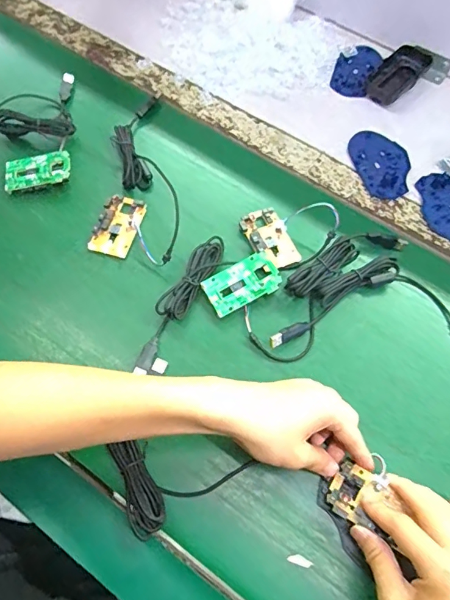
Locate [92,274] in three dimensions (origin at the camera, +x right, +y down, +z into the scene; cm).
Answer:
(-14.8, -2.9, 50.4)

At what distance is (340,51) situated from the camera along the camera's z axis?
0.68 m

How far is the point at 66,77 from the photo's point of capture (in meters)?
0.62

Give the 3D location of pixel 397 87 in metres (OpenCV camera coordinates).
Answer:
(0.250, -0.309, 0.655)

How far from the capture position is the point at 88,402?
32.7 cm

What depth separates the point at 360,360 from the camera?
467 millimetres

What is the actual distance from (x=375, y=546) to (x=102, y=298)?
1.136 ft

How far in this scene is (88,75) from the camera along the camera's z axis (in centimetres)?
62.9

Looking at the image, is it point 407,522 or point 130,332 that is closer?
point 407,522

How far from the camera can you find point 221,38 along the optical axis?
662 mm

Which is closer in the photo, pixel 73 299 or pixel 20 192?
pixel 73 299

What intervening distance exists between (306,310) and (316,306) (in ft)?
0.04

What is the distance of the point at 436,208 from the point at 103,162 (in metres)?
0.41

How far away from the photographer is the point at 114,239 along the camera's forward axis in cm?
51.3

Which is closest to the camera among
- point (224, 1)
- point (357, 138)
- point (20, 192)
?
point (20, 192)

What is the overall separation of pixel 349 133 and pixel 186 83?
0.24 metres

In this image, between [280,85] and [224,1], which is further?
[224,1]

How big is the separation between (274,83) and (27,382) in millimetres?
526

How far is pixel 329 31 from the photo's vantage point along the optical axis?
701mm

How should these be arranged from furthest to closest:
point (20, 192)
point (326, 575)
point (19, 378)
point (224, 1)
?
point (224, 1), point (20, 192), point (326, 575), point (19, 378)

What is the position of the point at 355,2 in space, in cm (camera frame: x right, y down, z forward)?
(20.0, -45.4, 68.8)

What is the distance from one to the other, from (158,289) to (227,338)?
0.307 ft

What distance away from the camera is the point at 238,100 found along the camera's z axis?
62.1 centimetres
